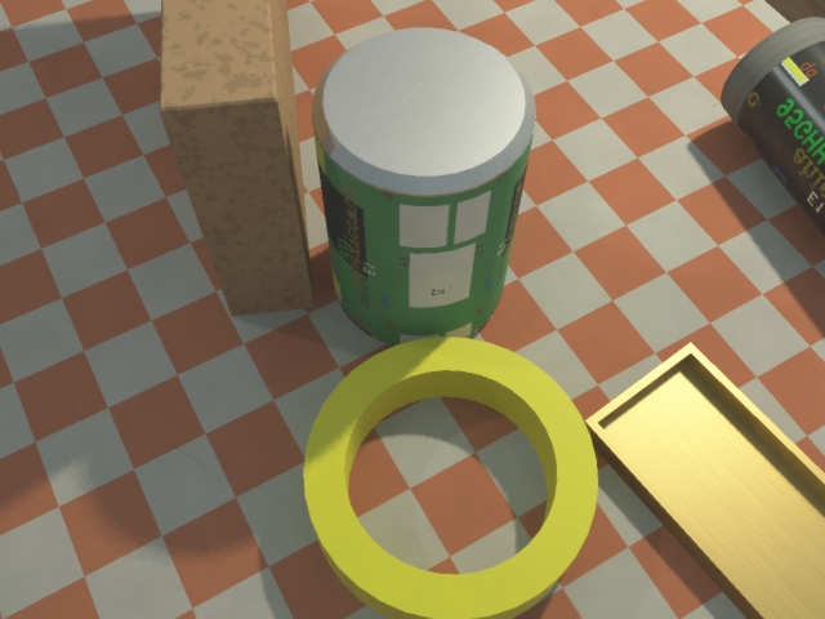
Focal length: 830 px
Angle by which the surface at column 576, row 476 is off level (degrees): 0
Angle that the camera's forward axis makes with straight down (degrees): 31
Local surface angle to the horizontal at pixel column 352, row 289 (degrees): 90
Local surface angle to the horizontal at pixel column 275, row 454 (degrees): 0
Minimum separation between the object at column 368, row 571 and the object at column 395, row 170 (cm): 0.5
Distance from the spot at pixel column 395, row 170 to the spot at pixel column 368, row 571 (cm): 13.3
